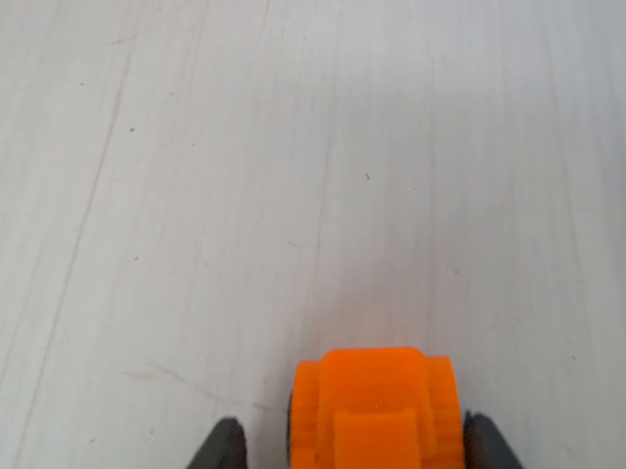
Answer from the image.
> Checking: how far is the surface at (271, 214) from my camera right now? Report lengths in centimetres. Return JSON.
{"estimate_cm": 12.5}
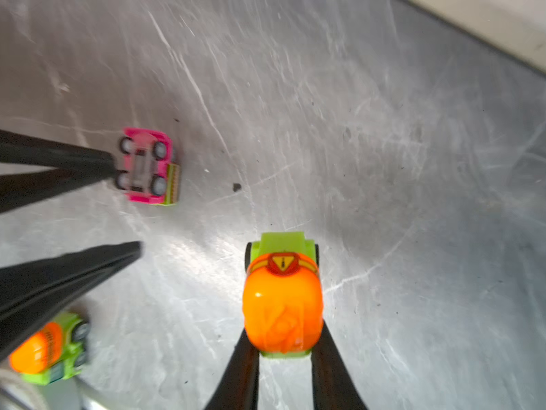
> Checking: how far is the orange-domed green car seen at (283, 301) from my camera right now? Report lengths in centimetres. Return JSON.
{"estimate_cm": 6.9}
